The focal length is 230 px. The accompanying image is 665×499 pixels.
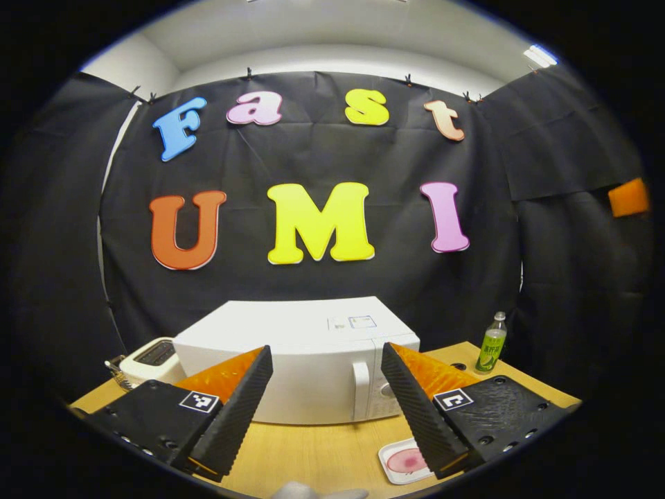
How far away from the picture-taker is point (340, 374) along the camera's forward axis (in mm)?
274

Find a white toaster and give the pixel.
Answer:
(149, 357)

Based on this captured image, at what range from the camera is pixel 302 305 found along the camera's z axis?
0.477 metres

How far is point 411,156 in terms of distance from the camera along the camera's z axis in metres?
0.734

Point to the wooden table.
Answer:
(318, 450)

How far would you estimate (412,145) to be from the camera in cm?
73.7

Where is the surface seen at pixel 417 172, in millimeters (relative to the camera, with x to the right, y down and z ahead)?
(315, -326, 736)

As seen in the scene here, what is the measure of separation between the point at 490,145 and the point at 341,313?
3.476ft

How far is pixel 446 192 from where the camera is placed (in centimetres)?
72.4

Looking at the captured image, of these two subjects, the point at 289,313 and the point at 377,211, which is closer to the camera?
the point at 289,313

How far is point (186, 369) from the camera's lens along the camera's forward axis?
0.845 ft

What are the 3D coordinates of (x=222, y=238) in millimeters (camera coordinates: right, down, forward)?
(-348, -39, 636)

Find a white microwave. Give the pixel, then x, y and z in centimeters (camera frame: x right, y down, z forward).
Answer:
[304,361], at (-3.9, 17.6, 27.0)

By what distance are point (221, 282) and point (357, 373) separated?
20.95 inches

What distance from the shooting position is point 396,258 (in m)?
0.706

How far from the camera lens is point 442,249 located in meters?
0.713

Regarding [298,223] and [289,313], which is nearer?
[289,313]

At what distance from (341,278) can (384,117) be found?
737 mm

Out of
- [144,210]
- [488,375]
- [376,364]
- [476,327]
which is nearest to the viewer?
[376,364]

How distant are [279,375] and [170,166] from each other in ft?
2.744
